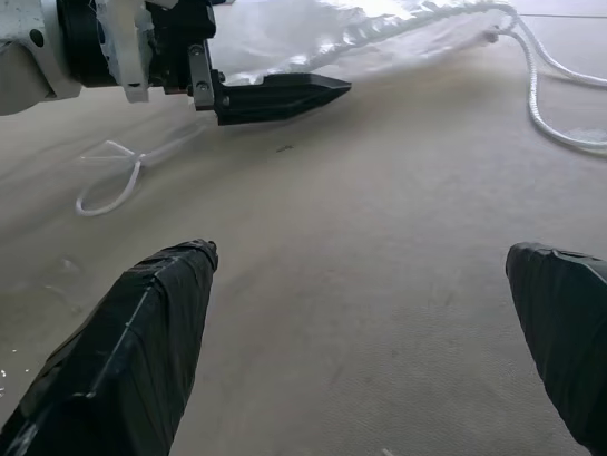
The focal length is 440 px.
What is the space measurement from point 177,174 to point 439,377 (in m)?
0.18

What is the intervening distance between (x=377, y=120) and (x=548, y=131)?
0.278 ft

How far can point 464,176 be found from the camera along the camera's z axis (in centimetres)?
18.5

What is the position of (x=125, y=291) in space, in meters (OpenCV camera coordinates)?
(-0.028, 0.010, 0.071)

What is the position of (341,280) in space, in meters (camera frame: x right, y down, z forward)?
(0.014, 0.019, 0.158)

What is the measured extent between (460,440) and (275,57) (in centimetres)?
23.3

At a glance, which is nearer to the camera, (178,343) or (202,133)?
(178,343)

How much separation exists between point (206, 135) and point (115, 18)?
0.09 m

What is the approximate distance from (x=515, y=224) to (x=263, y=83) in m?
0.15

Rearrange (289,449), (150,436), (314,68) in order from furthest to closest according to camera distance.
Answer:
(314,68) → (289,449) → (150,436)

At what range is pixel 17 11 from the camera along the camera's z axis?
194mm

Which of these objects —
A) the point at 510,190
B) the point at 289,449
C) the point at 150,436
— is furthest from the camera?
the point at 510,190

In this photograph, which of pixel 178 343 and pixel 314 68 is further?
pixel 314 68

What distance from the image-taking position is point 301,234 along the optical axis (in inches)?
7.15

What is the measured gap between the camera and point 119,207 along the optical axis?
23.3 centimetres

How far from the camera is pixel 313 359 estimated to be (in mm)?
136

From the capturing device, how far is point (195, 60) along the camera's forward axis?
220 mm

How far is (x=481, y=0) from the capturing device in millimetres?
247

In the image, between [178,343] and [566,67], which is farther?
[566,67]

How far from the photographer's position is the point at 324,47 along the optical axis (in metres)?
0.26

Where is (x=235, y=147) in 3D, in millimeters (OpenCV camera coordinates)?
(-39, -46, 252)

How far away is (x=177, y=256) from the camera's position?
88 millimetres

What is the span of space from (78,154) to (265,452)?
254mm
